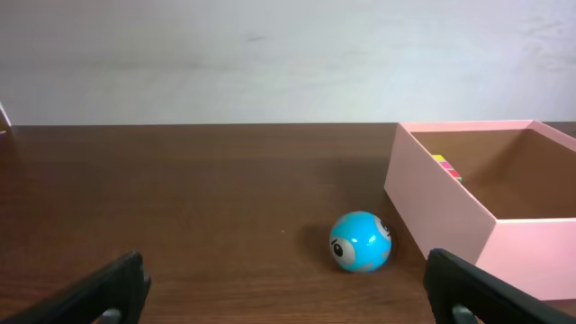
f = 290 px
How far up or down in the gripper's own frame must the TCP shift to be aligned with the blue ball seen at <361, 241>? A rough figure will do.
Down by 4 in
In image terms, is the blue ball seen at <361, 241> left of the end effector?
No
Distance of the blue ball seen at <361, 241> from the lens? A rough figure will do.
10 in
